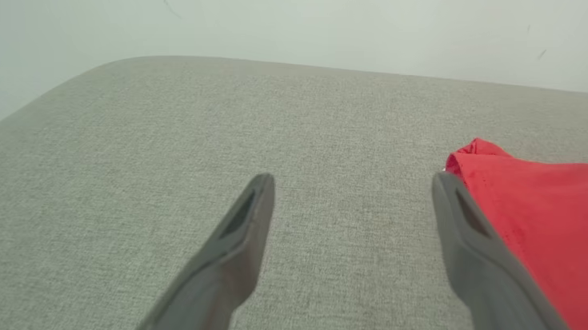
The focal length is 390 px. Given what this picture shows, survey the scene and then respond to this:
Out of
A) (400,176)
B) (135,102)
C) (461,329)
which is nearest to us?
(461,329)

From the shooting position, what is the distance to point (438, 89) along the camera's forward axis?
40.9 cm

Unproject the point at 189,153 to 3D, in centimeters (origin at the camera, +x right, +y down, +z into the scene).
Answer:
(-7.7, -0.9, 30.4)

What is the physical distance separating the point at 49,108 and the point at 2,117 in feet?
1.757

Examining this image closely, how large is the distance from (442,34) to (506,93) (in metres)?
0.219

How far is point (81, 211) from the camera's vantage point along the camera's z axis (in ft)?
0.858

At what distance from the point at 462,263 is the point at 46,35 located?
0.810 metres

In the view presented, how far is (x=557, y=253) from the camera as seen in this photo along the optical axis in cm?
17.2

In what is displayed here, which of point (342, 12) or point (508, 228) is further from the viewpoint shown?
point (342, 12)

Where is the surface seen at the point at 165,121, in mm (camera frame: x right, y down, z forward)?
(-108, -37, 349)

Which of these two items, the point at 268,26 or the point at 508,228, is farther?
the point at 268,26

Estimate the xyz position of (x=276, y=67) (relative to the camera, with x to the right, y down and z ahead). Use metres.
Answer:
(-0.020, -0.117, 0.474)

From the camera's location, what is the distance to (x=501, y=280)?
0.068 meters

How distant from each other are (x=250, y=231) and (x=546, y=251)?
0.161 meters

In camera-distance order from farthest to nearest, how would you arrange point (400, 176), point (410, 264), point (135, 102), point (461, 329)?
point (135, 102) > point (400, 176) > point (410, 264) > point (461, 329)

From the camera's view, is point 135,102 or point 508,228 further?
point 135,102

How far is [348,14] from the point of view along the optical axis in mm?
596

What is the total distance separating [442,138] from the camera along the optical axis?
0.308m

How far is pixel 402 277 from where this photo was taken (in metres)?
0.205

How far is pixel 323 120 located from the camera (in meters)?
0.338

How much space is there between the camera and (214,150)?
30.6cm

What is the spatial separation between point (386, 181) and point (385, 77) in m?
0.217

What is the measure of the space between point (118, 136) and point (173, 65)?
0.552ft
